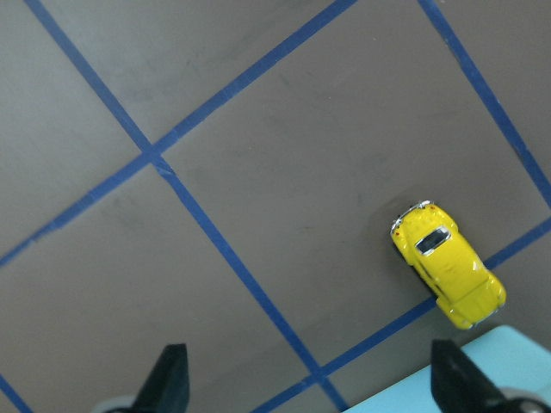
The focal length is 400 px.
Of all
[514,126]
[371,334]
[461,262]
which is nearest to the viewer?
[461,262]

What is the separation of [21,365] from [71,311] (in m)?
0.072

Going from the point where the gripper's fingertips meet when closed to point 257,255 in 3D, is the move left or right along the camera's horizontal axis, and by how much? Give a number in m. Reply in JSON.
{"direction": "left", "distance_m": 0.028}

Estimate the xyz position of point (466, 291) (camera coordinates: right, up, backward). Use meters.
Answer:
(0.140, -0.063, -0.296)

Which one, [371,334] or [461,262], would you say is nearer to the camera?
[461,262]

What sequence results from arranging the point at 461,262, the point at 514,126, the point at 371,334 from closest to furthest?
the point at 461,262 → the point at 514,126 → the point at 371,334

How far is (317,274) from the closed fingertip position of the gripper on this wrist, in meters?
0.175

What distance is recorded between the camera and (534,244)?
32.6 centimetres

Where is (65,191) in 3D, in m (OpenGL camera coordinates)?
(-0.174, 0.012, -0.328)

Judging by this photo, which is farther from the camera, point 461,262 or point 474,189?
point 474,189

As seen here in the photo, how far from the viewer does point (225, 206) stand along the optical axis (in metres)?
0.326

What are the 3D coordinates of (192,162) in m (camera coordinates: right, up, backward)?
(-0.068, 0.036, -0.321)

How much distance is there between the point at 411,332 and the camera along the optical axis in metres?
0.340

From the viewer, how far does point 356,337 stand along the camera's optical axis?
34.2cm

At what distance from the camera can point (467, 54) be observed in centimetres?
30.2

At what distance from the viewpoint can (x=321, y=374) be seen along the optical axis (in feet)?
1.142

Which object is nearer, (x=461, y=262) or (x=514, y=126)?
(x=461, y=262)

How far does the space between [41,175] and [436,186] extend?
320 mm

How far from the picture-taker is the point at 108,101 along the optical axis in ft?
1.035

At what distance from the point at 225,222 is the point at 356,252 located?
0.111 meters

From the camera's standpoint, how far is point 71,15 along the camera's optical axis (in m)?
0.306

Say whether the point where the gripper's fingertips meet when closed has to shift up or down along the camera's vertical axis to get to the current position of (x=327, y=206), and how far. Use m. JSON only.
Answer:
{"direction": "up", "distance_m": 0.057}

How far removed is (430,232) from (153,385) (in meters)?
0.234

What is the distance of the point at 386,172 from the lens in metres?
0.319

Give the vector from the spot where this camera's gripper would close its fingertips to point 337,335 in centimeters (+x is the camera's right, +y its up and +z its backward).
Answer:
(3.9, -5.3, -18.2)

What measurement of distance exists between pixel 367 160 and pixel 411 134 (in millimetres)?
40

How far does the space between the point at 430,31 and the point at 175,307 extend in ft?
0.986
